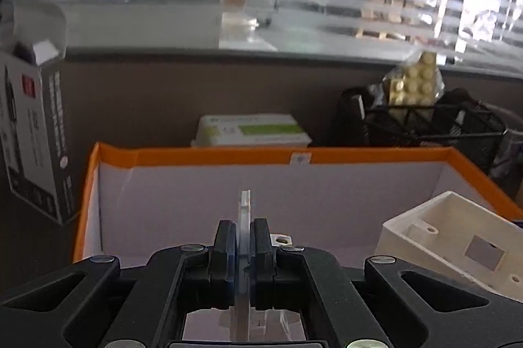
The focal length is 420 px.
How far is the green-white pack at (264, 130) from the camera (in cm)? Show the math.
Physical size ≈ 10.2 cm
Edge pixels: (197, 130), (303, 130)
Apparent size = 303 - 197 = 106 px
Depth = focal length · physical size / apparent size = 420 · 10.2 / 106 = 40.4 cm
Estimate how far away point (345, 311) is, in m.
0.069
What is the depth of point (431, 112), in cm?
43.3
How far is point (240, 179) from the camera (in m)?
0.295
